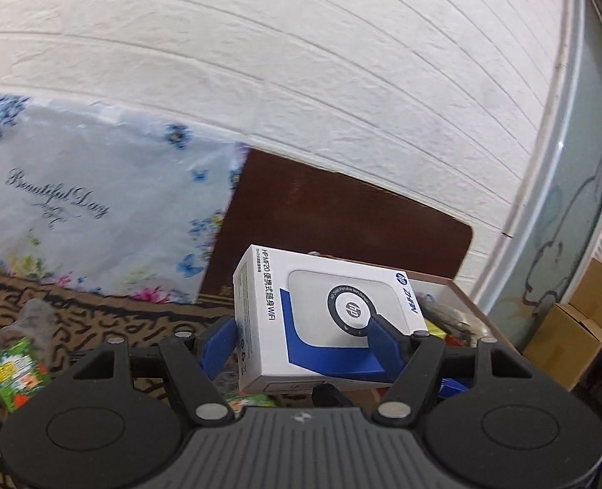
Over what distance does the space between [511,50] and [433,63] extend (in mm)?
272

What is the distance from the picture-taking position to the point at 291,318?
0.136m

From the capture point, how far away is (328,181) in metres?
0.421

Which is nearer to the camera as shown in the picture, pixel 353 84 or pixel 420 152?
pixel 353 84

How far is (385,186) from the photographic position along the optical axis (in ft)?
1.646

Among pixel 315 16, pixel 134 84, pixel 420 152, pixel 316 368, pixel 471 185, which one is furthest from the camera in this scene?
pixel 471 185

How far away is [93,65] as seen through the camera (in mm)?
271

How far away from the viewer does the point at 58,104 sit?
0.259m

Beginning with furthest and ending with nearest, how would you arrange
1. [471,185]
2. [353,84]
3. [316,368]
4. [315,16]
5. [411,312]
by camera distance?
[471,185] → [353,84] → [315,16] → [411,312] → [316,368]

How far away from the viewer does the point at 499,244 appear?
699 millimetres

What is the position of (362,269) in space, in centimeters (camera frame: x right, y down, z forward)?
(3.5, 1.4, 17.6)

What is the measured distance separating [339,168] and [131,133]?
0.297 meters

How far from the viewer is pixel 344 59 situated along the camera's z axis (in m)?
0.382

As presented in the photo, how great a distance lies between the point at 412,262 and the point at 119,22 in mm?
596

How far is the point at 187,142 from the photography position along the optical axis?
1.099 feet

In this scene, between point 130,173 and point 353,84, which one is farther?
point 353,84

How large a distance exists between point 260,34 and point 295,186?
0.214 m

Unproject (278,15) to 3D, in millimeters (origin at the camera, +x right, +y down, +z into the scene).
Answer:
(-29, -301, 325)

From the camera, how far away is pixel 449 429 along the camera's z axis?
0.049m

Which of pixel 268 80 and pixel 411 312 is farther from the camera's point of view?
pixel 268 80

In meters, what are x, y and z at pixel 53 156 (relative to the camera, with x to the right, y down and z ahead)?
(-0.305, -0.109, 0.279)

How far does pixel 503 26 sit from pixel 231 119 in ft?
1.998

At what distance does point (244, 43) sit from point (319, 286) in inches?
13.35
